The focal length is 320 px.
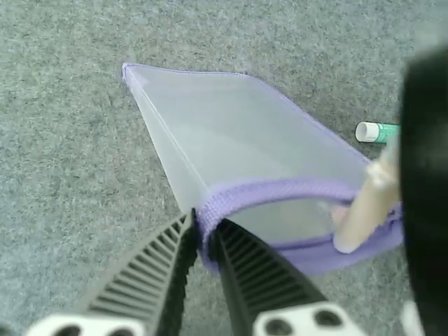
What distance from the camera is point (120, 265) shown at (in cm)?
9.7

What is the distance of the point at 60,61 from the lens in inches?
11.15

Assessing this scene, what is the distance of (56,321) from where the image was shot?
7.1cm

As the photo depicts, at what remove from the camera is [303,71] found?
332 mm

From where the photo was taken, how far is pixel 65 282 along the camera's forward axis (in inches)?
9.96

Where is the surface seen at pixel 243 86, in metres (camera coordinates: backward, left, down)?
(-0.304, -0.020, -0.078)

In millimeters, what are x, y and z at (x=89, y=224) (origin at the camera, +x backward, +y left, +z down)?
(-264, 112, 47)

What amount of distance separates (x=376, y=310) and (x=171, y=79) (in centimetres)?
29.0

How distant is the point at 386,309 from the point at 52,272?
30.1cm

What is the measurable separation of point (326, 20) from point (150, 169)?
9.82 inches

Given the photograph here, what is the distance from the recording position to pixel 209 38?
316 millimetres

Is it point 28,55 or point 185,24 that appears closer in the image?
point 28,55

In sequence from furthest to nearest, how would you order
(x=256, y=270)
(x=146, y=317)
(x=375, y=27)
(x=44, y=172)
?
(x=375, y=27) → (x=44, y=172) → (x=256, y=270) → (x=146, y=317)

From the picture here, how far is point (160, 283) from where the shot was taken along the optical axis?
0.290 feet

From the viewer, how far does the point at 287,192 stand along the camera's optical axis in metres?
0.135

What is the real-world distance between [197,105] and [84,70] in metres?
0.109

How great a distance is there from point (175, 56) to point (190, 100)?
0.063 m

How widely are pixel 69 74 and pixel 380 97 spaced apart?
1.031 feet

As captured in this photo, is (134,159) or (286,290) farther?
(134,159)

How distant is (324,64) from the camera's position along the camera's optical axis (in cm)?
33.8

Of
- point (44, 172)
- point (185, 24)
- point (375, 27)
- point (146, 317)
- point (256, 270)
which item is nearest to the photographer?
point (146, 317)

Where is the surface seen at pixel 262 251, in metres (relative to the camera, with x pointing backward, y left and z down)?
(-0.106, -0.013, 0.028)

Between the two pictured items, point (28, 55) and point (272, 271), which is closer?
point (272, 271)
